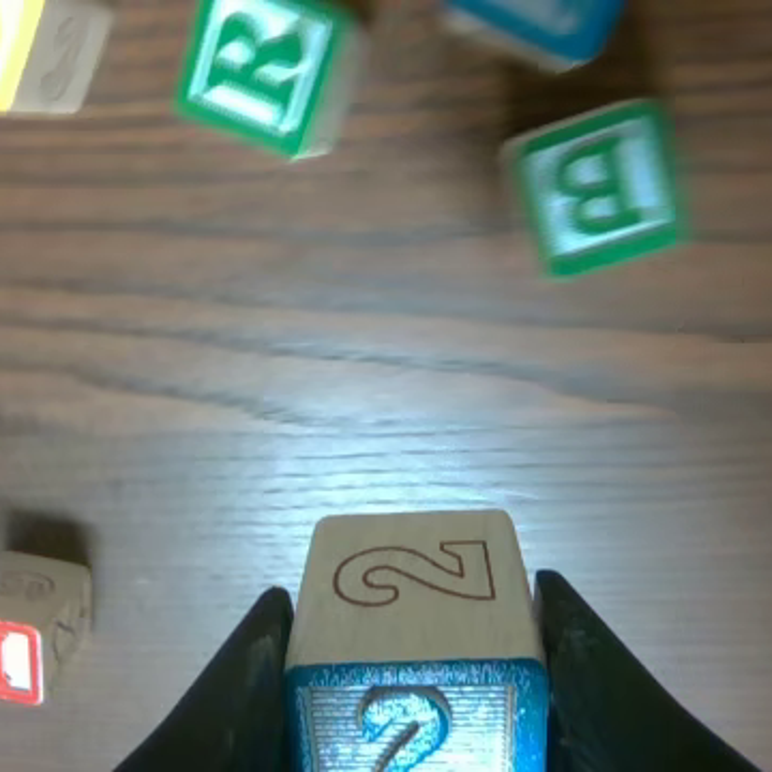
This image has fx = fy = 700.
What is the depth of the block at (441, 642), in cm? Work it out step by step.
True size ≈ 2.8 cm
Opposite edges: (290, 642), (539, 642)
Apparent size = 539 - 290 = 249 px
Depth = focal length × true size / apparent size = 700 × 2.8 / 249 = 7.9 cm
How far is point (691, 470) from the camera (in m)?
0.195
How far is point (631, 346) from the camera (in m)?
0.185
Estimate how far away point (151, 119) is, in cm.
17.6
